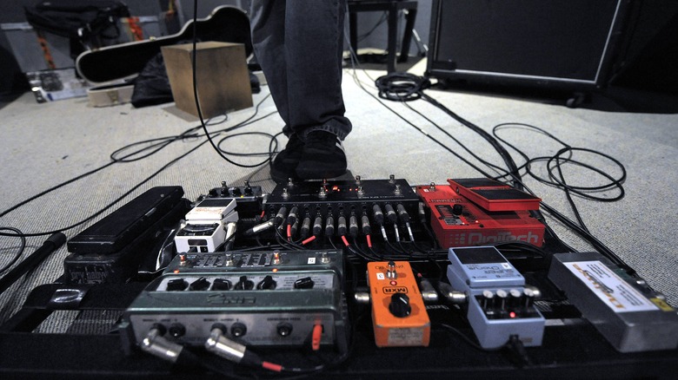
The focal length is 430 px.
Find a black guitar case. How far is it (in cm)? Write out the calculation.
Location: (149, 49)
Endpoints: (77, 71), (248, 19)
Span in pixels = sqrt((248 - 77)^2 + (71 - 19)^2) = 179 px
Actual span ≈ 84.7 cm
Distance from the camera = focal length * actual span / span in pixels = 430 * 84.7 / 179 = 203.5 cm
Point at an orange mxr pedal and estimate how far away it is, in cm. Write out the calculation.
Location: (397, 305)
Endpoints: (384, 262), (408, 345)
Span in pixels = sqrt((408 - 384)^2 + (345 - 262)^2) = 86 px
Actual span ≈ 9.4 cm
Distance from the camera = focal length * actual span / span in pixels = 430 * 9.4 / 86 = 47.0 cm
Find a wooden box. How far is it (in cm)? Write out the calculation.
Location: (209, 77)
Endpoints: (162, 58), (251, 93)
Span in pixels = sqrt((251 - 162)^2 + (93 - 58)^2) = 96 px
Actual span ≈ 34.4 cm
Distance from the camera = focal length * actual span / span in pixels = 430 * 34.4 / 96 = 154.1 cm
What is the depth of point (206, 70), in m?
1.505
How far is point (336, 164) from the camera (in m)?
0.858
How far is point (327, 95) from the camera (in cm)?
84.4
